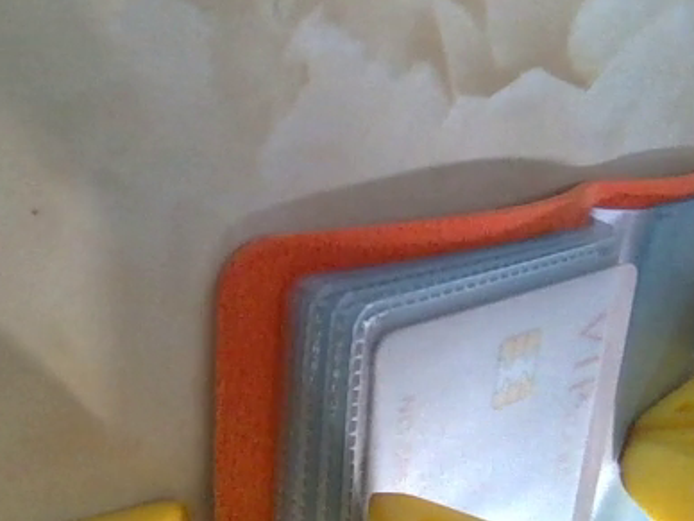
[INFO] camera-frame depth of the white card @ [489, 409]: 104mm
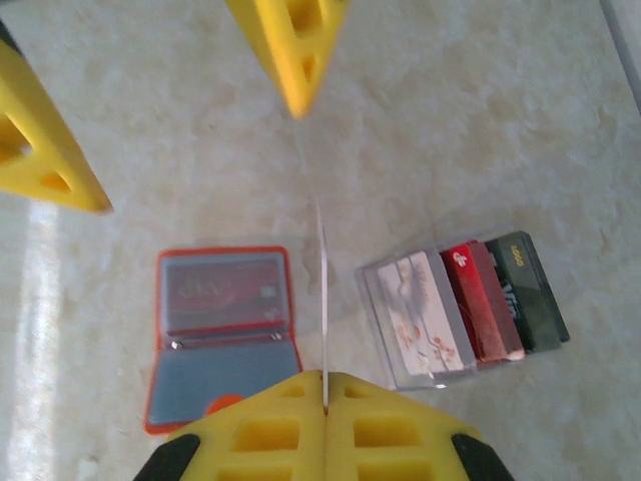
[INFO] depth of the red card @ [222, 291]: 302mm
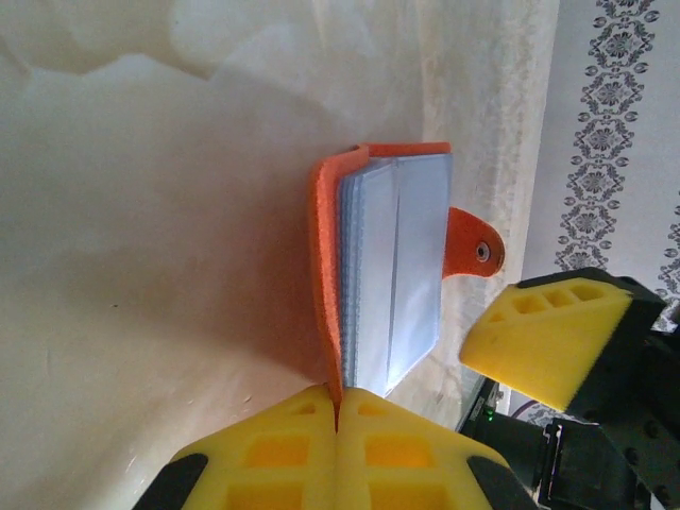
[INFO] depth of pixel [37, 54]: 61mm
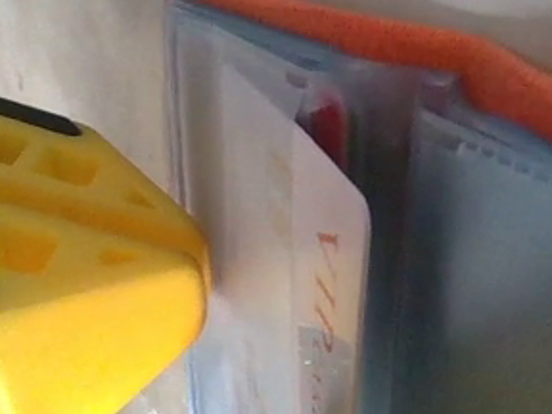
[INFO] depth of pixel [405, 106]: 85mm
